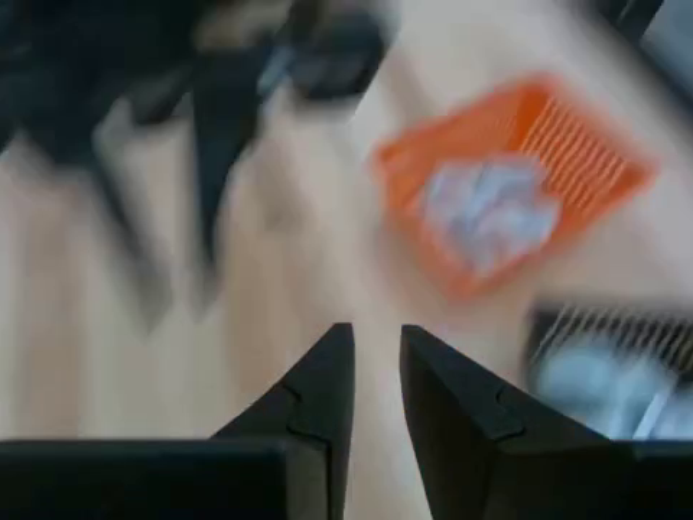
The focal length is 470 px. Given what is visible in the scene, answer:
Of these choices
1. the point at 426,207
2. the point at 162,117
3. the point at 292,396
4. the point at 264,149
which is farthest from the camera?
the point at 264,149

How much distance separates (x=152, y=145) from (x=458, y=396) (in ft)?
1.255

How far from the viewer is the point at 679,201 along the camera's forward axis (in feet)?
1.214

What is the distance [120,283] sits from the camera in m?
0.322

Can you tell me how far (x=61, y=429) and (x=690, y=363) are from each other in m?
0.370

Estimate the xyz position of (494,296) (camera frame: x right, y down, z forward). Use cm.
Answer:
(10.1, 2.5, 32.2)

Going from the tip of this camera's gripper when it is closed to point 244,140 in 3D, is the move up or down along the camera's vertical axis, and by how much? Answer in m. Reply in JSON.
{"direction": "up", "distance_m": 0.062}

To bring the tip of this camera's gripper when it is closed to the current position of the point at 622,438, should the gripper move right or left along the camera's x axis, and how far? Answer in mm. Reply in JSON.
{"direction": "right", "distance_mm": 136}

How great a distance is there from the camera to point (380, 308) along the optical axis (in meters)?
0.317

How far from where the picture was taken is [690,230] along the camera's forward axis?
0.356 meters

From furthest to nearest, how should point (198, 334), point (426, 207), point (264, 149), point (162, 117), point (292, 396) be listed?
point (264, 149) → point (426, 207) → point (198, 334) → point (162, 117) → point (292, 396)

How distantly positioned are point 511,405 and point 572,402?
0.219 meters

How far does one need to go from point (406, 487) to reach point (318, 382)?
0.218 meters

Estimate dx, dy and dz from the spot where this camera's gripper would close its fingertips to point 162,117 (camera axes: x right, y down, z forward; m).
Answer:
(-0.070, -0.067, 0.046)

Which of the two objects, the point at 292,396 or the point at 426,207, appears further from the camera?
the point at 426,207

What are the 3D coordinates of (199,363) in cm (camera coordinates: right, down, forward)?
(-9.3, 6.6, 29.4)

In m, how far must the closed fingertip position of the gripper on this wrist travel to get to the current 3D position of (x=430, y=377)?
0.028

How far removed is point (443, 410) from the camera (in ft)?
0.250

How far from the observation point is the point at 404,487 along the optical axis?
261 millimetres

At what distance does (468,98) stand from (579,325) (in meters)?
0.239

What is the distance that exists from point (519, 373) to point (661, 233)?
0.168 meters

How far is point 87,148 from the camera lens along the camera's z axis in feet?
0.508

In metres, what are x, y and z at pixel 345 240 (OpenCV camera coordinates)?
(-0.001, -0.014, 0.344)

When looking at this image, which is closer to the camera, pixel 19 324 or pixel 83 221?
pixel 19 324

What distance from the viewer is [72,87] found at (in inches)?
5.79

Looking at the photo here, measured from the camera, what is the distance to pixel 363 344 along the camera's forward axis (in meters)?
0.304

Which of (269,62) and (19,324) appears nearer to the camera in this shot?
(269,62)
